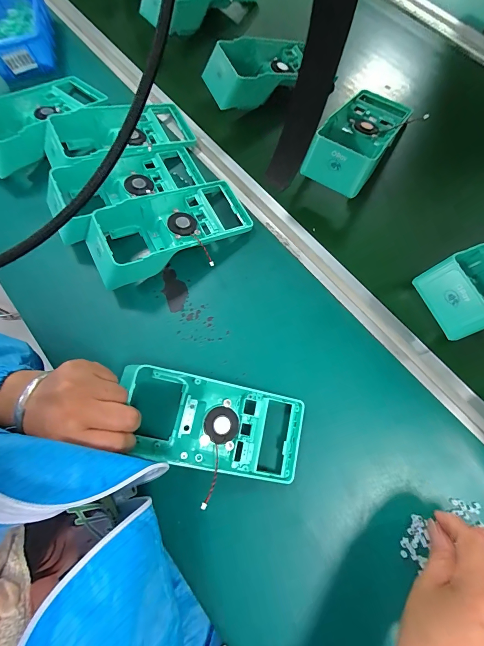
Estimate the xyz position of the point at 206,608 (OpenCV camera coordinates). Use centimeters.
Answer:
(-3.4, 27.2, 29.8)

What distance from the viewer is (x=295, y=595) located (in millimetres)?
293

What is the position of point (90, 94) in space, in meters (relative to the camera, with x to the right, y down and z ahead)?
(-0.225, -0.340, 0.466)

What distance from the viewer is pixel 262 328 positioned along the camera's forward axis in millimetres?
360

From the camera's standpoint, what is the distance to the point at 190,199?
394 millimetres

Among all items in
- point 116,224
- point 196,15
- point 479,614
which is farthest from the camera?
point 196,15

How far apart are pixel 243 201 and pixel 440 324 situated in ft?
0.899

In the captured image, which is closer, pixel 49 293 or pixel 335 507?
pixel 335 507

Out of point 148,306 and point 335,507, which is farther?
point 148,306

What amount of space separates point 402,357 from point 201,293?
239 mm

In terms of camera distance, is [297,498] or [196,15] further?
[196,15]

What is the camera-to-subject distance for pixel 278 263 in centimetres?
38.2

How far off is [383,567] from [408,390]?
0.167 m

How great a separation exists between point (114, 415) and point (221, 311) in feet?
0.528

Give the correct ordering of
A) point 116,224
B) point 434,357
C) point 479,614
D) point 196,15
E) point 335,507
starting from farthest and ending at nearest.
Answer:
point 196,15 > point 116,224 > point 434,357 > point 335,507 > point 479,614

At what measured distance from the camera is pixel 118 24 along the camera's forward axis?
49.8cm

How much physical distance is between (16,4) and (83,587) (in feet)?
2.480

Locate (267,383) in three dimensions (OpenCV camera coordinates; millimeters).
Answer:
(28, 67, 344)

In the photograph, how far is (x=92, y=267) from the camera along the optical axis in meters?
0.389

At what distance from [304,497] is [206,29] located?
2.272 feet

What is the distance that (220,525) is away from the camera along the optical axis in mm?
309

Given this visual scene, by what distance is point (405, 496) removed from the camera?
29.9 cm

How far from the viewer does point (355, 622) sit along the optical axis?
0.906 feet
